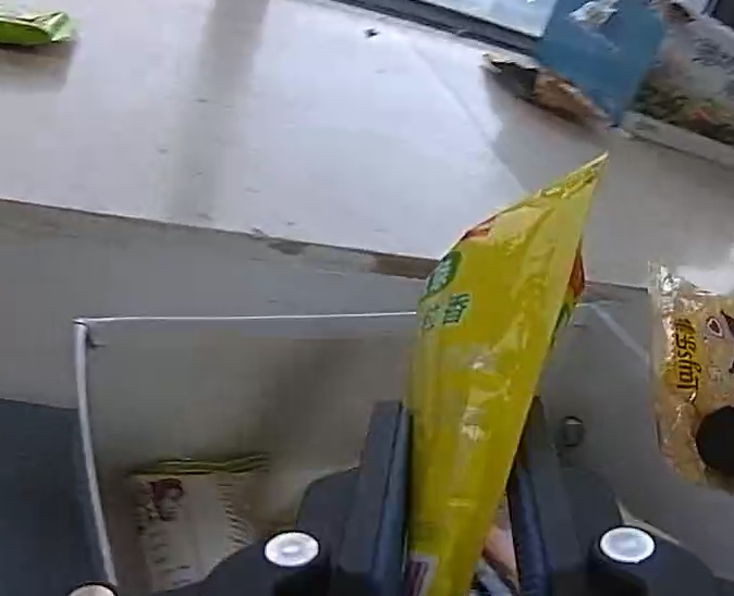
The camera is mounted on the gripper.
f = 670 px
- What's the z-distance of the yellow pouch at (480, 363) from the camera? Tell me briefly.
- Close to 109 mm.
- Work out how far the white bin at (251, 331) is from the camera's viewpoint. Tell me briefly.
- 286 mm, roughly.
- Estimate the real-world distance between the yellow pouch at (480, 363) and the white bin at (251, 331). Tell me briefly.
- About 189 mm apart.
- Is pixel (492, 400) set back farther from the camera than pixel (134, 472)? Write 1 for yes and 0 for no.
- 0
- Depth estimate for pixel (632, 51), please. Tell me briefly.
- Roughly 658 mm from the viewpoint.
